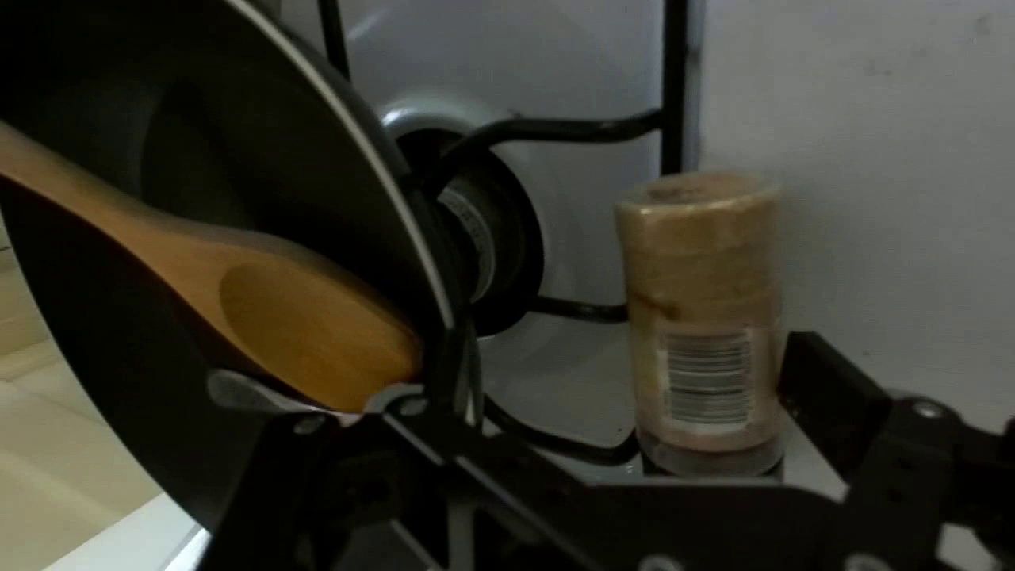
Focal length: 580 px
**Question:** quick one: x, y, z of the barcode label from the camera in millimetres? axes x right, y down, z forward.
**Answer:** [56, 26, 165]

